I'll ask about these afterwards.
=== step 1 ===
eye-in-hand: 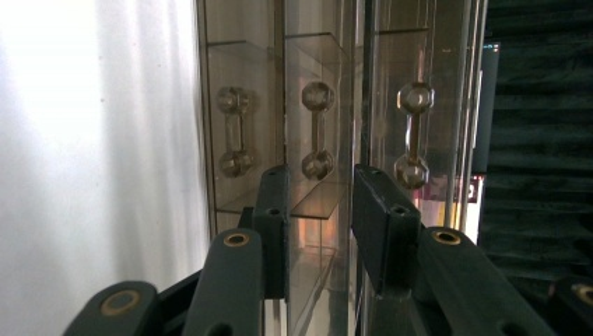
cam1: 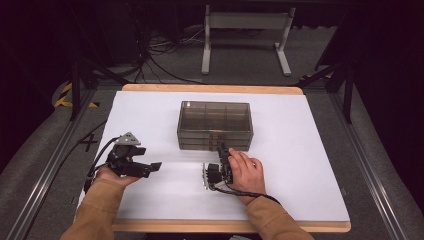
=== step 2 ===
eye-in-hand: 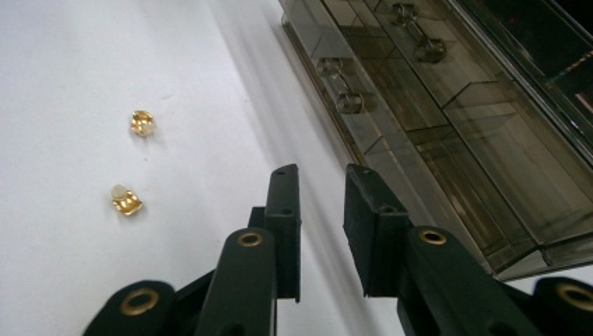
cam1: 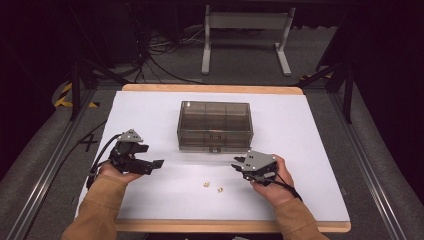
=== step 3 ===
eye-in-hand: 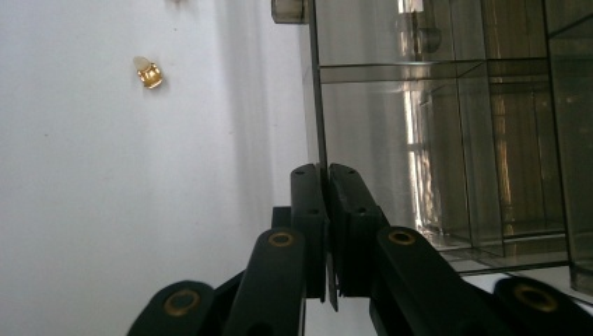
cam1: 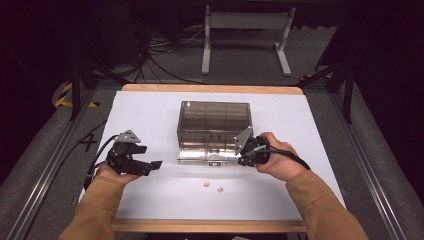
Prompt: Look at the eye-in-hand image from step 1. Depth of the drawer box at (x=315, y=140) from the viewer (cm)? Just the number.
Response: 11

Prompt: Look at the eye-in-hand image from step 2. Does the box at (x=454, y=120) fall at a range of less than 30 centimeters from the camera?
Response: yes

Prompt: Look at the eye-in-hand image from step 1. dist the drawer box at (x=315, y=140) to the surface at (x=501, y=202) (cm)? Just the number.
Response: 190

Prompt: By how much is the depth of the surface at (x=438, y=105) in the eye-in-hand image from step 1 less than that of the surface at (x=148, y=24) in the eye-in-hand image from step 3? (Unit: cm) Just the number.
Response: 4

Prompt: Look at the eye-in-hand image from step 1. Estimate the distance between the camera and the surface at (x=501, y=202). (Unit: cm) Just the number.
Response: 164

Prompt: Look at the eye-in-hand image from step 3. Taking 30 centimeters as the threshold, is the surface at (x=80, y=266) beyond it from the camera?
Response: no

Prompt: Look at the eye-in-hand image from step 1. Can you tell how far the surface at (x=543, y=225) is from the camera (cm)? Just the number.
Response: 161

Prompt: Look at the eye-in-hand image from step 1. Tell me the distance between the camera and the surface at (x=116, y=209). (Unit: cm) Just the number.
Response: 9

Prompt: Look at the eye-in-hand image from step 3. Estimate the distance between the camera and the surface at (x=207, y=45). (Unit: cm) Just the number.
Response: 15

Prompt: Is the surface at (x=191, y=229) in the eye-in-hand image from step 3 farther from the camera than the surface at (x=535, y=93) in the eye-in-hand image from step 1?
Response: no

